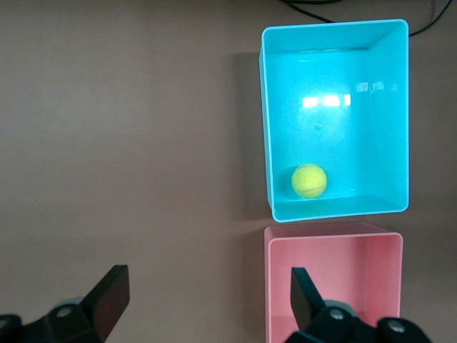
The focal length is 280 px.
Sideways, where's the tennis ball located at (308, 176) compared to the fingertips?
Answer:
16.0cm to the right
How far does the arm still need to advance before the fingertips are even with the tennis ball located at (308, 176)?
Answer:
35.2cm
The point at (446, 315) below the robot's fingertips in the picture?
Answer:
yes
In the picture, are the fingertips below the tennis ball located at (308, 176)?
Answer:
yes
